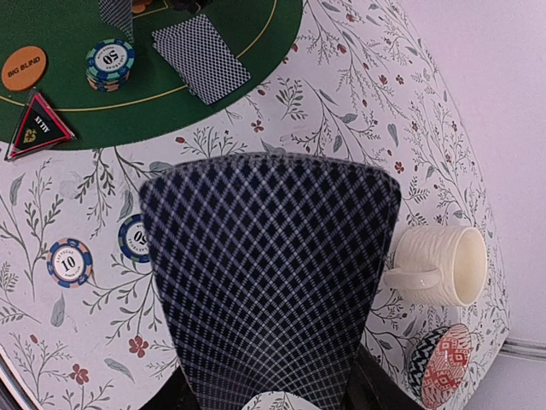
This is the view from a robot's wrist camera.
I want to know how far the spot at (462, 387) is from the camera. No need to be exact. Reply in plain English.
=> The depth is 38 centimetres.
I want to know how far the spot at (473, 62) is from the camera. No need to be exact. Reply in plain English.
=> The depth is 37 centimetres.
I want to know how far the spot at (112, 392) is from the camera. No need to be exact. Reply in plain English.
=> The depth is 19 centimetres.
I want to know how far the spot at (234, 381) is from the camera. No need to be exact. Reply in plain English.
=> The depth is 7 centimetres.
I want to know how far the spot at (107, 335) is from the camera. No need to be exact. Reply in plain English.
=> The depth is 19 centimetres.
